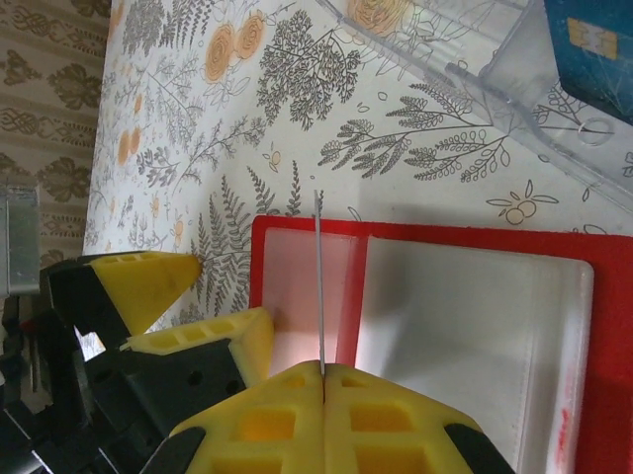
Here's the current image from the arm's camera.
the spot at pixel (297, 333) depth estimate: 17 centimeters
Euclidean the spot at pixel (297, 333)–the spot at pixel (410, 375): 6 centimeters
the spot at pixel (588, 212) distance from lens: 10 centimeters
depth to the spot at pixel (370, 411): 7 centimeters
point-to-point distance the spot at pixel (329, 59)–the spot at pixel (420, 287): 12 centimeters
